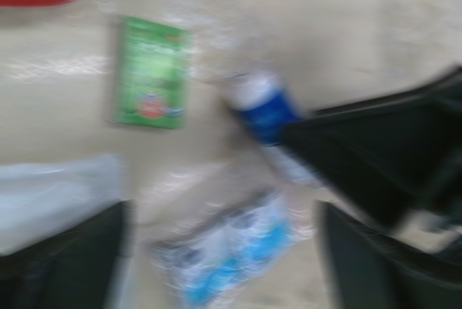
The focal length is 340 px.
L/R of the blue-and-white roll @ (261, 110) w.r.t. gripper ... right
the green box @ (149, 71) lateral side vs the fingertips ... left
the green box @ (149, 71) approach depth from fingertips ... 7.5 cm
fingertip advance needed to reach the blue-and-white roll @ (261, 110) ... 8.1 cm
